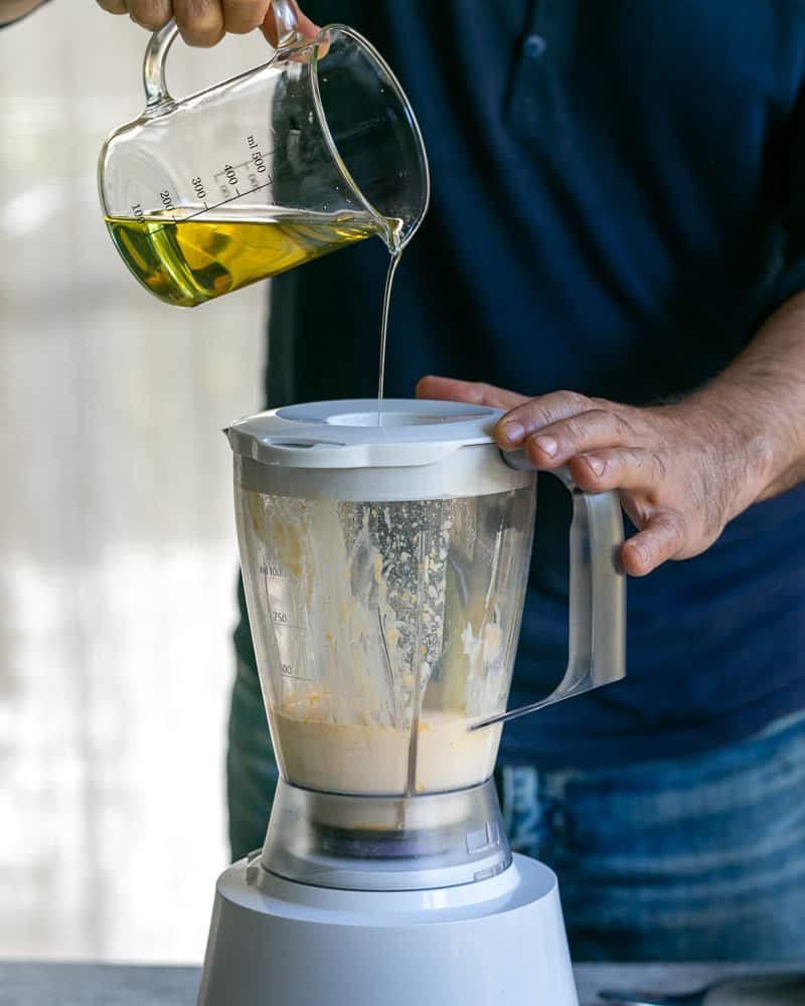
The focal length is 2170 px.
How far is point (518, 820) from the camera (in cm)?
123.0
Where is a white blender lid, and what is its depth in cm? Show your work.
Pixel: (374, 450)
Edge pixels: (232, 447), (531, 474)
Apparent span = sqrt((531 - 232)^2 + (474 - 447)^2) = 300 px
Actual span: about 13.0 cm
Distance = focal length * actual span / apparent span = 2170 * 13.0 / 300 = 94.0 cm
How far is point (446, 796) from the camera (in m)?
0.979
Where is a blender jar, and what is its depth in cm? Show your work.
Pixel: (397, 591)
Edge pixels: (358, 403), (443, 790)
Apparent span = sqrt((443 - 358)^2 + (790 - 403)^2) = 396 px
Actual span: about 17.9 cm
Distance = focal length * actual span / apparent span = 2170 * 17.9 / 396 = 98.1 cm
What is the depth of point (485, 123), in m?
1.235
